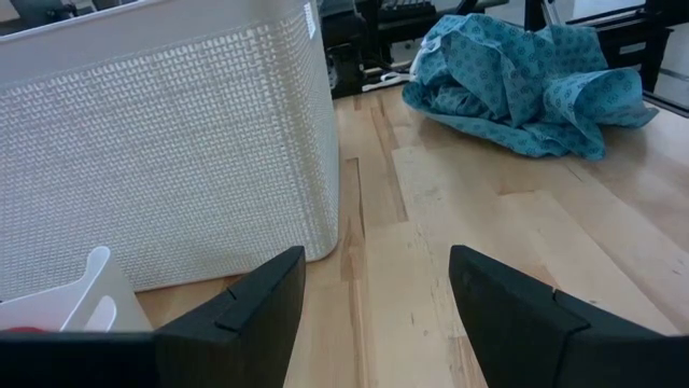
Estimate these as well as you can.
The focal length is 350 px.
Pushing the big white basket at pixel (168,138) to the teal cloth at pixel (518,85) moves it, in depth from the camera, farther
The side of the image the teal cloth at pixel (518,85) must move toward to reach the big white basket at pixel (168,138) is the left.
